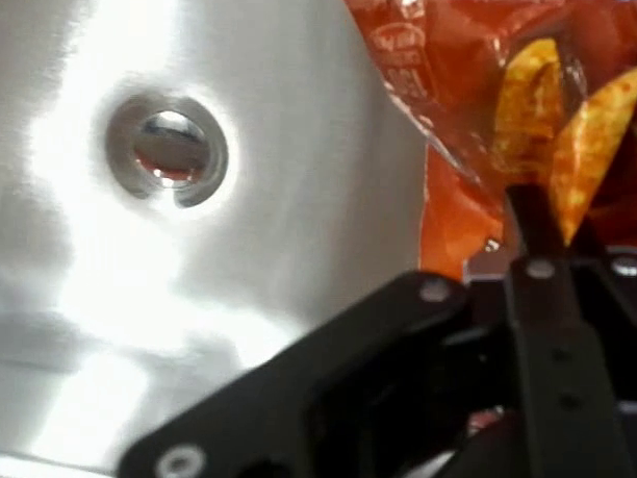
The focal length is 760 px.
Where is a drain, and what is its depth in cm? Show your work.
Pixel: (162, 136)
Edges: (107, 138), (225, 159)
Apparent size = √((225 - 107)² + (159 - 138)²) = 120 px
Physical size ≈ 5.6 cm
Depth = focal length · physical size / apparent size = 760 · 5.6 / 120 = 35.5 cm
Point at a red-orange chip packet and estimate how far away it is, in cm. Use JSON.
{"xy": [575, 86], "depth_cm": 15.3}
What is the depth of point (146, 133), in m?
0.345
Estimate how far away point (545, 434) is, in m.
0.082
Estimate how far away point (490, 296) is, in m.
0.129
